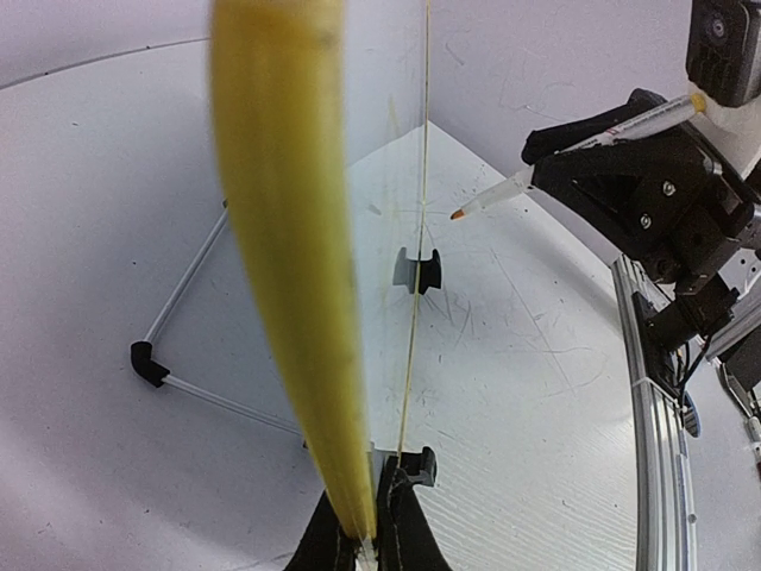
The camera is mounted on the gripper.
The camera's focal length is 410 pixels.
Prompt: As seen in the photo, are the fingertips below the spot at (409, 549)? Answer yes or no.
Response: no

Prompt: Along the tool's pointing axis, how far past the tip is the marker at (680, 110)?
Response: approximately 87 mm

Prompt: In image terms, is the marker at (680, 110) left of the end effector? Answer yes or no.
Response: no

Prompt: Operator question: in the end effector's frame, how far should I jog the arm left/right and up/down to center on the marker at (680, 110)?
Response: right: 135 mm, up: 97 mm

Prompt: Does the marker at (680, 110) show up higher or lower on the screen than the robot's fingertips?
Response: higher

